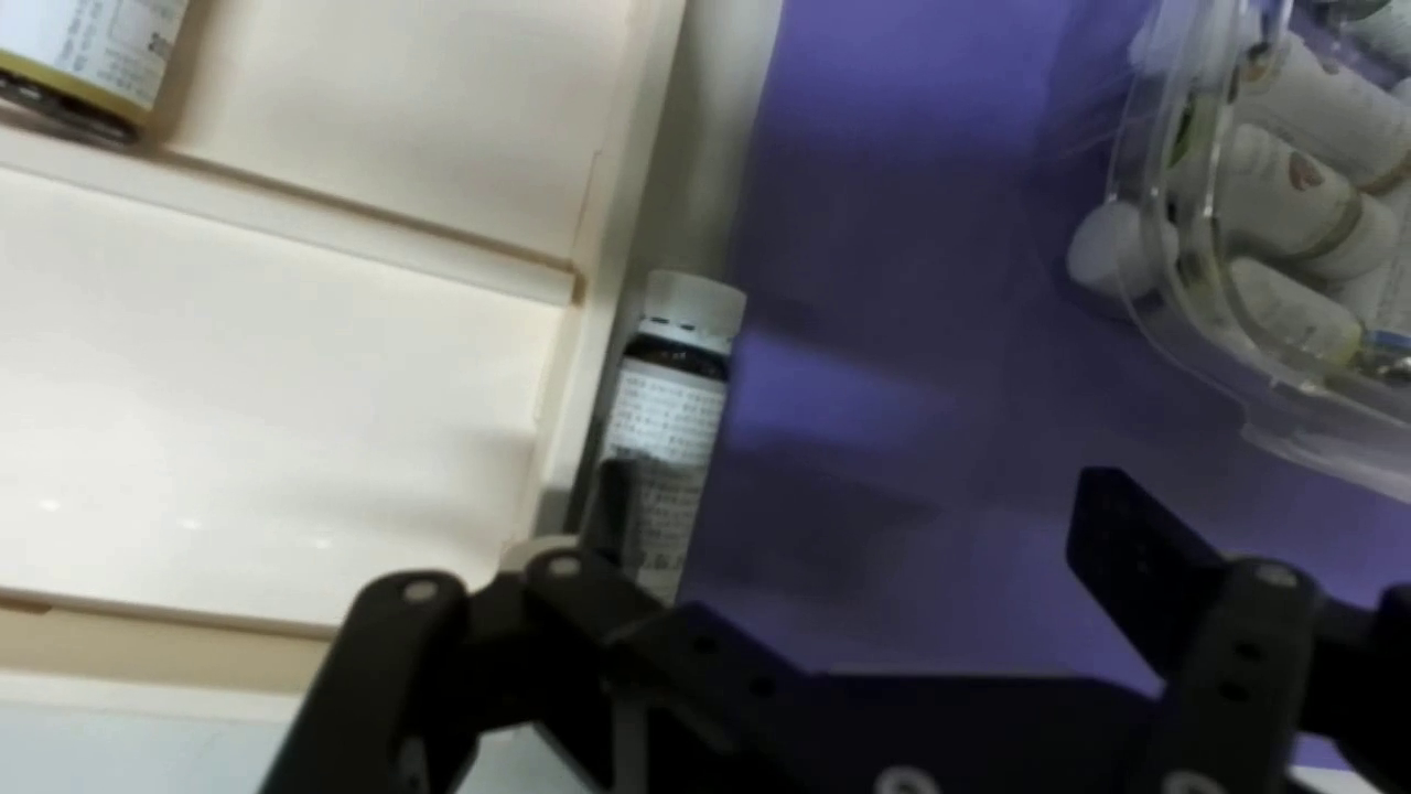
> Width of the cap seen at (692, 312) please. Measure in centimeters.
1.4 centimeters.
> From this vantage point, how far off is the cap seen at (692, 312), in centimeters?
16.7 centimeters.
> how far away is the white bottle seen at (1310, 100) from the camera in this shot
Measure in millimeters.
196 millimeters.
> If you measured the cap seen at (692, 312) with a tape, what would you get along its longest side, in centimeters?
2.1 centimeters.
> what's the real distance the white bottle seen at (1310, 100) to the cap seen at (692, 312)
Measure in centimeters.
16.1 centimeters.
